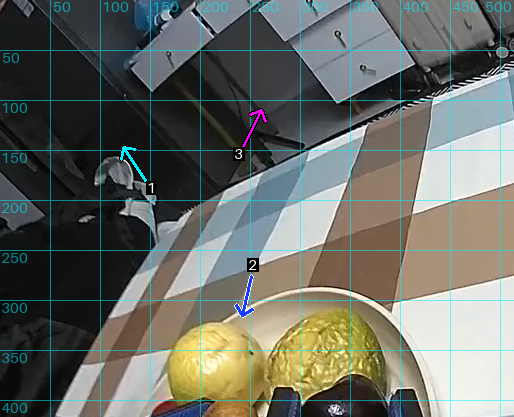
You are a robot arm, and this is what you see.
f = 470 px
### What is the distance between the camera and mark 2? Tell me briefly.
Roughly 0.24 m.

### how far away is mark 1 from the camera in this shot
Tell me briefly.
Maybe 2.16 m.

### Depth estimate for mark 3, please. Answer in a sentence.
It's about 2.34 m away.

